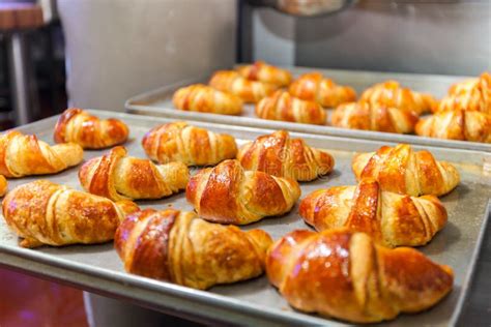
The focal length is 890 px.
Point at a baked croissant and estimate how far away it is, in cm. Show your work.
Position in the image: (353, 276)
Opposite edges: (266, 264), (451, 289)
Size in the image = sqrt((451 - 266)**2 + (289 - 264)**2) = 187 px
Physical size ~ 13.0 cm
Distance from the camera = focal length * physical size / size in the image = 890 * 13.0 / 187 = 61.9 cm
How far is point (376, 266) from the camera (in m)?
0.617
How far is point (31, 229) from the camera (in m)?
0.733
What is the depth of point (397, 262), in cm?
62.4
